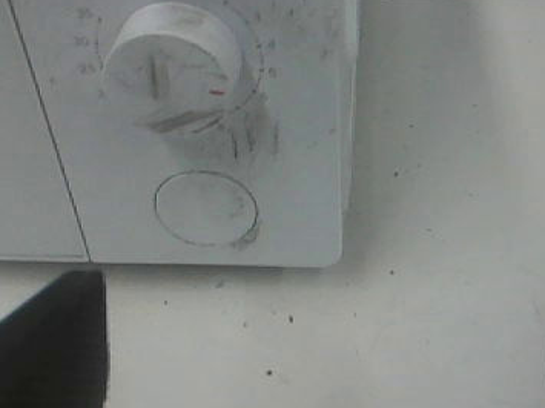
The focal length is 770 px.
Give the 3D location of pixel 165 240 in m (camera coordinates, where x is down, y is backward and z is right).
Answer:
(0.013, -0.286, -0.039)

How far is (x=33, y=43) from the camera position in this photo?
0.23 meters

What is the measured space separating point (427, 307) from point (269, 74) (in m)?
0.12

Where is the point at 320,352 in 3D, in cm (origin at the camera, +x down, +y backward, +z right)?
(5.3, -28.1, 1.7)

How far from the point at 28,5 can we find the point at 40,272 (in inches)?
5.02

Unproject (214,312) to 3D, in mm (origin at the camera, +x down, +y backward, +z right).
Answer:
(40, -299, -22)

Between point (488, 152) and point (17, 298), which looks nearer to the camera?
point (17, 298)

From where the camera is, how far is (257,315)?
296 millimetres

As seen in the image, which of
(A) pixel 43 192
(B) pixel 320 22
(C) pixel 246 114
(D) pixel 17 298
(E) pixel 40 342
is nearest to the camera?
(E) pixel 40 342

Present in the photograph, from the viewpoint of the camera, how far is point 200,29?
0.21 meters

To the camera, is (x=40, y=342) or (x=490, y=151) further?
(x=490, y=151)

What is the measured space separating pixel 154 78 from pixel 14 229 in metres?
0.11

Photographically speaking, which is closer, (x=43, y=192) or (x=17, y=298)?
(x=43, y=192)

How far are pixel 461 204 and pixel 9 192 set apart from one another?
7.23 inches

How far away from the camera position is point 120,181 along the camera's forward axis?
269 millimetres

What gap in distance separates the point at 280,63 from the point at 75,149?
0.260ft

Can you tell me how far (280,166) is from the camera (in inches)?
10.08

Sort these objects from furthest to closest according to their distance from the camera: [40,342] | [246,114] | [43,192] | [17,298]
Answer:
[17,298], [43,192], [246,114], [40,342]

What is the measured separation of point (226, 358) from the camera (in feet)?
0.93

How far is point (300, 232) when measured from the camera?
27.7cm

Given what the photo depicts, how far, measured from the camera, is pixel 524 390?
10.35 inches

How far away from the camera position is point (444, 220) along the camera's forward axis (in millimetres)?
328
